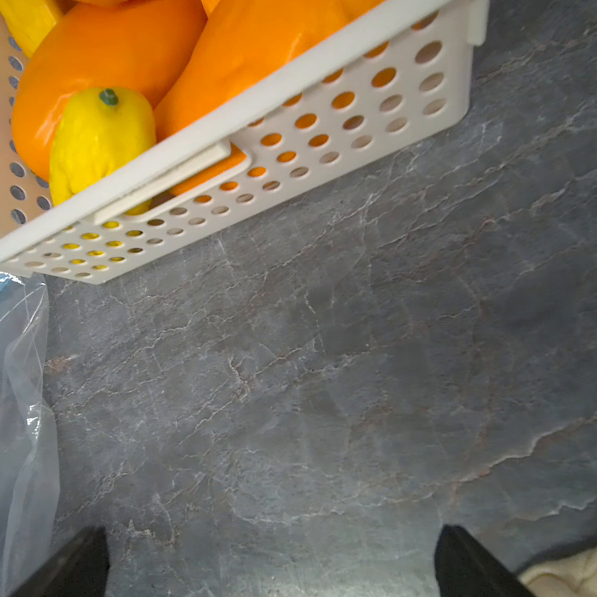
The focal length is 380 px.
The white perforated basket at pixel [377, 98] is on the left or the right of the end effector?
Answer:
right
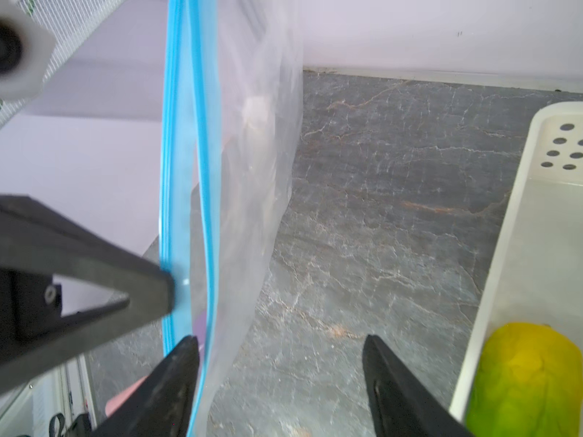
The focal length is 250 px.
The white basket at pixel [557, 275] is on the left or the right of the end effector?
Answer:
right
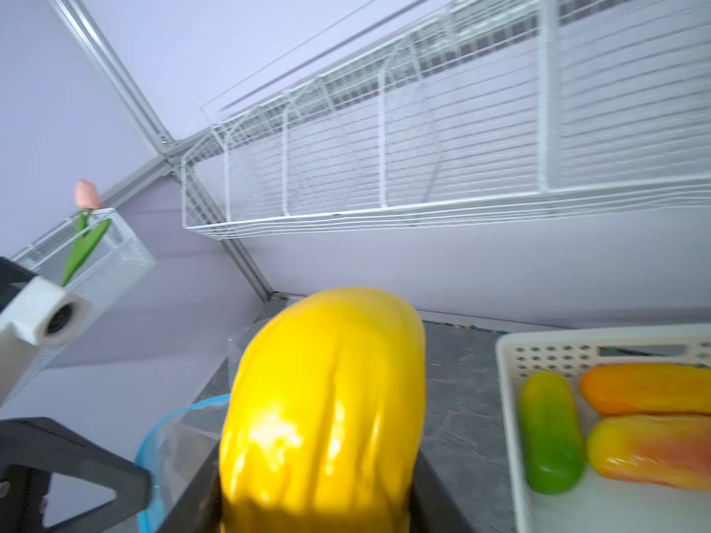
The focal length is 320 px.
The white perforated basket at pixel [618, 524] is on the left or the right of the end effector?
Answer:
right
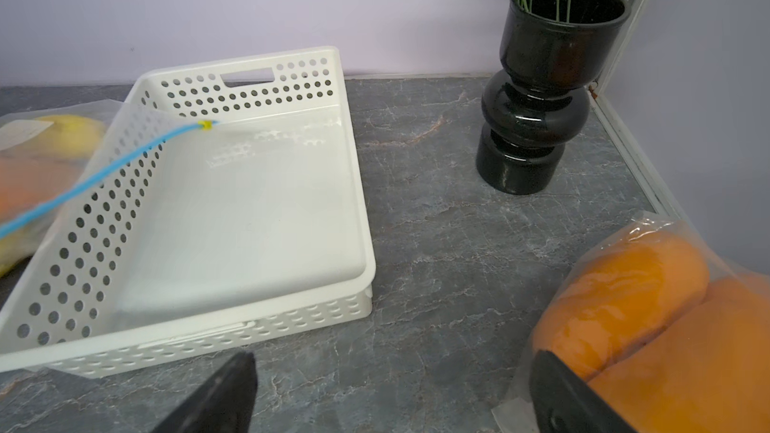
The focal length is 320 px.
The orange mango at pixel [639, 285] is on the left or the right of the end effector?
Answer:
right
